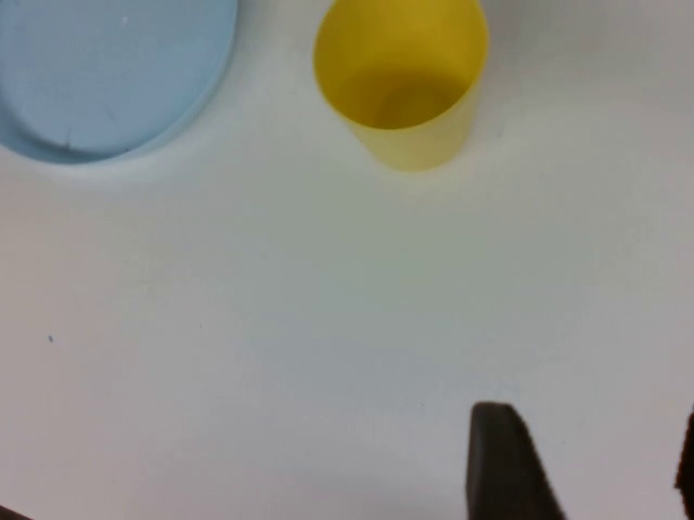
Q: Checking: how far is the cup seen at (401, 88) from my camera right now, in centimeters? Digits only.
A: 37.4
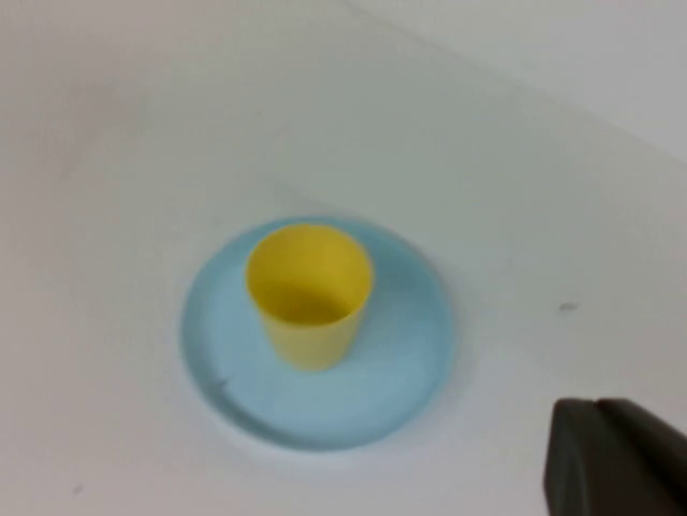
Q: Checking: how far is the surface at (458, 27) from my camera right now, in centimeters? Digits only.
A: 59.6
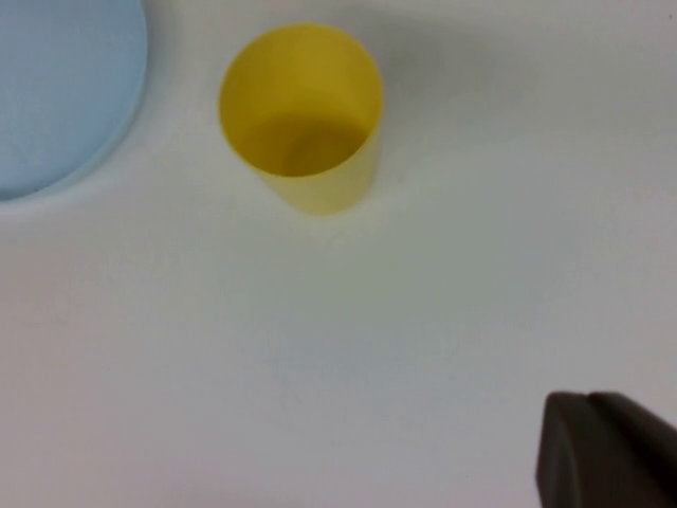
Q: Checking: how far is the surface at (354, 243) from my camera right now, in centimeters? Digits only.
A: 37.3
